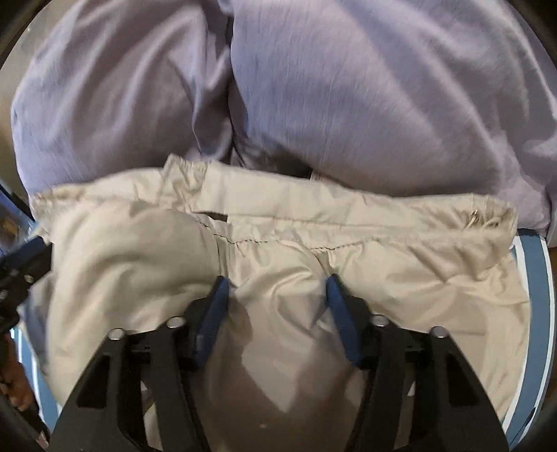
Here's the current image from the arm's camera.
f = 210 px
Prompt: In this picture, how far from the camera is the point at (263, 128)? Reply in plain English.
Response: Maybe 18.8 cm.

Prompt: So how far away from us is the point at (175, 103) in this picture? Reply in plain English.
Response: Around 18.4 cm.

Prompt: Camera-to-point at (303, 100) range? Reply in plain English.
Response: The point at (303, 100) sits about 14.2 cm away.

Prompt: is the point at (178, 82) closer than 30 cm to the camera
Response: yes

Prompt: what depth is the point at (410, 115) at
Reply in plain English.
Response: It's roughly 11.7 cm from the lens.

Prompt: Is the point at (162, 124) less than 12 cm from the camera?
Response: no

